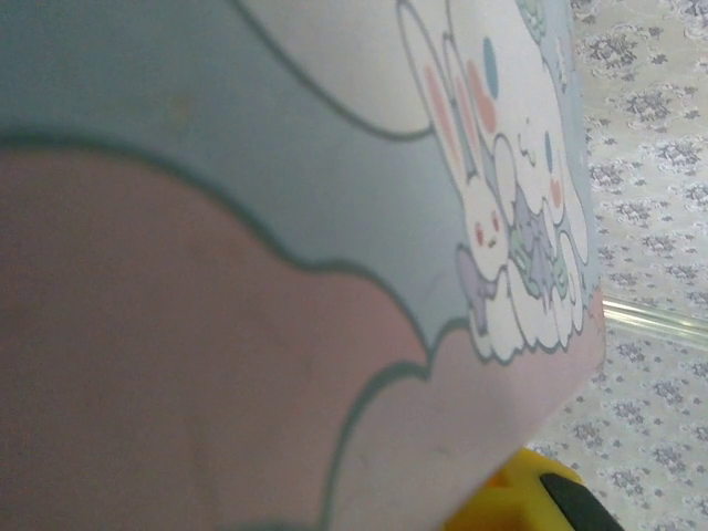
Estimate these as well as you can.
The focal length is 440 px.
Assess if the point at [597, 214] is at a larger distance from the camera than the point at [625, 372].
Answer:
No.
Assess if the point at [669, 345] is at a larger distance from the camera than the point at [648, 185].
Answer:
Yes.
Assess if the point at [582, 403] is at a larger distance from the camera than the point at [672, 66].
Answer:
Yes.
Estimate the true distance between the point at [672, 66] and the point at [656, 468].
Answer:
Approx. 0.629 meters.
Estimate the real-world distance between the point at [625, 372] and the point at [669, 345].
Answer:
Approx. 0.110 meters.
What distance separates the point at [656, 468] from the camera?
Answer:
Approx. 0.718 meters.
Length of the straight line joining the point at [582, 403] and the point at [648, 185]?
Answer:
Approx. 0.399 meters.
